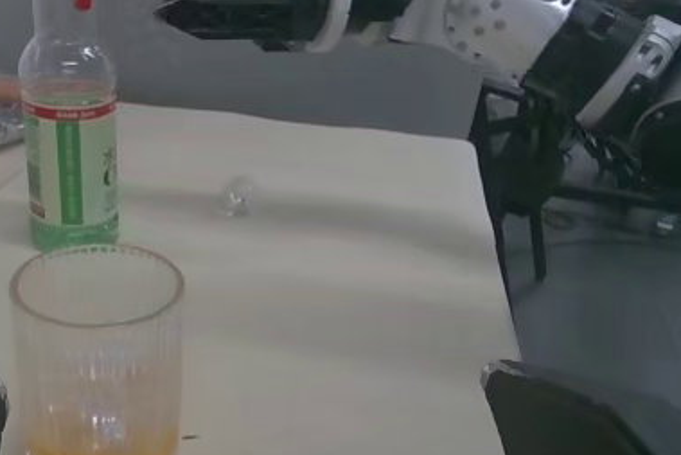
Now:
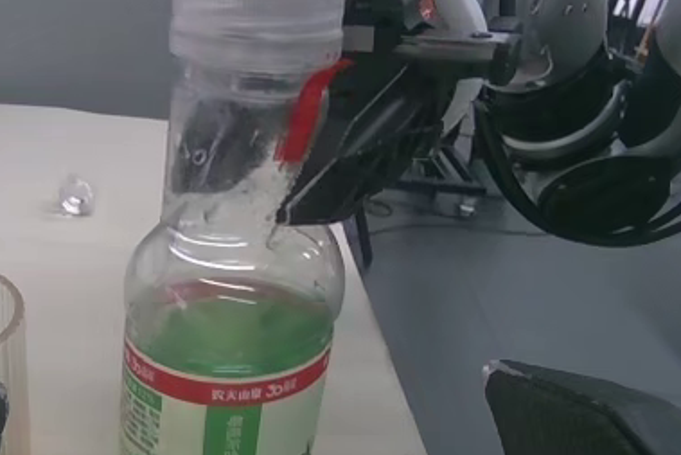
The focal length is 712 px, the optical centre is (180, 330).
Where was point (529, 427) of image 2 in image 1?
on the gripper
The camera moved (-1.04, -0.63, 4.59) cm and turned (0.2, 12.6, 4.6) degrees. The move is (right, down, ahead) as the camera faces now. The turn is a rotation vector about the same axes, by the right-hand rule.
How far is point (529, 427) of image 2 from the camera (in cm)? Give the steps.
Same point in image 1: it moves with the camera, so can't triangulate
Depth by eye ≈ 8.8 cm
